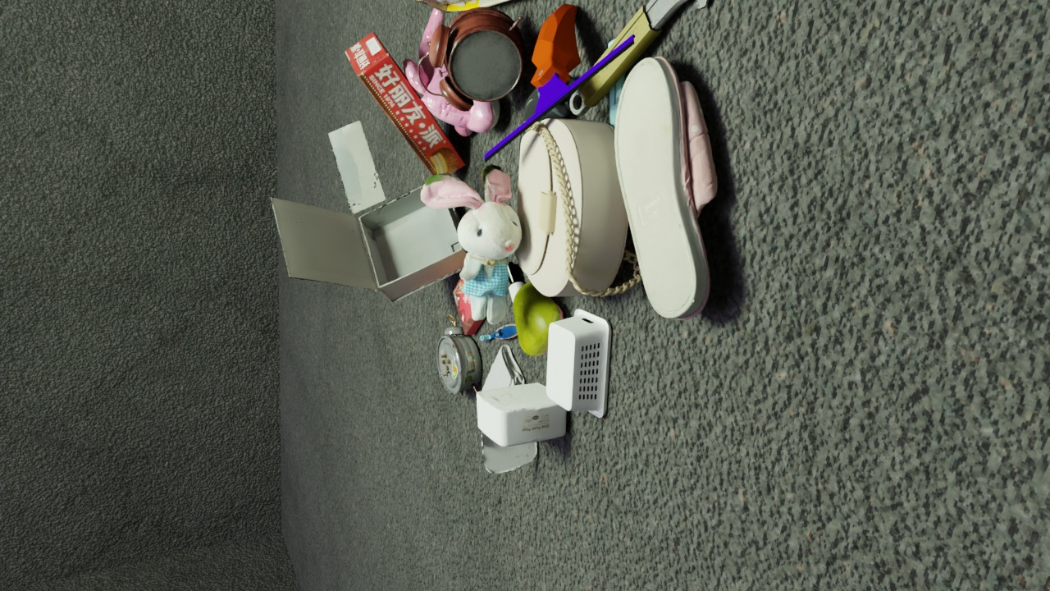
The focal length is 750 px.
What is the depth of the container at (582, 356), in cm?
96.4
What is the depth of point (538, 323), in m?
1.022
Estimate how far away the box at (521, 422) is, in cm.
107.0
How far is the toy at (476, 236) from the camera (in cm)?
95.7
